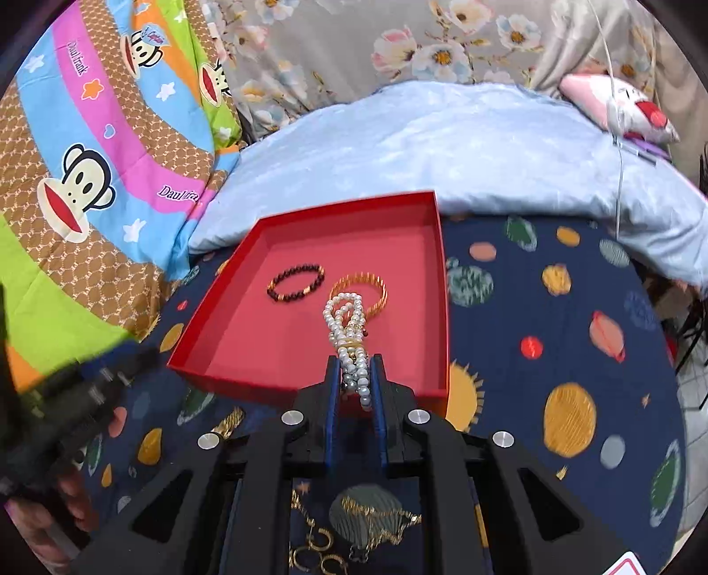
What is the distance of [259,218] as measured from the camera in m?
0.359

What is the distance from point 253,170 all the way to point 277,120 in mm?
578

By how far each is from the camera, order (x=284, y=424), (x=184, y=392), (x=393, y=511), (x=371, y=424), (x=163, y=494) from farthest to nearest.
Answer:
(x=184, y=392)
(x=371, y=424)
(x=393, y=511)
(x=284, y=424)
(x=163, y=494)

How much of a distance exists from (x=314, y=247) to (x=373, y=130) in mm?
433

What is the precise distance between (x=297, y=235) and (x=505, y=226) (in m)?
0.273

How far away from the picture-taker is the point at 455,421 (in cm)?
16.6

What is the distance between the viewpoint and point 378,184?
0.364 m

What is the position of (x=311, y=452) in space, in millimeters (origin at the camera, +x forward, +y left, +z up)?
(67, 12, -43)

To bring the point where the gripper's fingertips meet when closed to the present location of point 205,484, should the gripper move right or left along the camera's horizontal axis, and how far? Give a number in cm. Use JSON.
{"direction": "left", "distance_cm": 3.7}

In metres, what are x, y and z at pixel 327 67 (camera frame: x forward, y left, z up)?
(0.751, 0.105, 0.860)

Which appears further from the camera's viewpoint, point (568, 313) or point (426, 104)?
point (426, 104)

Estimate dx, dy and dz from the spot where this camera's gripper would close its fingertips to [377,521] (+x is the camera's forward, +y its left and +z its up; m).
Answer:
(0.004, -0.013, -0.108)

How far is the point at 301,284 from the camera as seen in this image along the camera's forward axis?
12.16 inches

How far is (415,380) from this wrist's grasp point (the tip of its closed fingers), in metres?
0.085

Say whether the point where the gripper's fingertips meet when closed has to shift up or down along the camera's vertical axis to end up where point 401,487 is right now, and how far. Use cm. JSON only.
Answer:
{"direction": "down", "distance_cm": 8.8}

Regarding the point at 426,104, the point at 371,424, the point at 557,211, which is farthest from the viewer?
the point at 426,104

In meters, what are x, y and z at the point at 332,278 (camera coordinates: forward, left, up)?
(0.301, 0.026, 0.020)

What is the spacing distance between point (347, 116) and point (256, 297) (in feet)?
2.473

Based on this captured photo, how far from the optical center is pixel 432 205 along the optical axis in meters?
0.293

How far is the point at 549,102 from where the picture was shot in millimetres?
581

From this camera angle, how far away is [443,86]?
72.1 centimetres

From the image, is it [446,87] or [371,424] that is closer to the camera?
[371,424]

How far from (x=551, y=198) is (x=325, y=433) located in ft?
1.177

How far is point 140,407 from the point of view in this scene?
0.796ft

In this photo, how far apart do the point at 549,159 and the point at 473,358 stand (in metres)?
0.381

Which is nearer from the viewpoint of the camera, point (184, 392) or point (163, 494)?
point (163, 494)

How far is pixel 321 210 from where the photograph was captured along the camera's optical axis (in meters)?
0.334
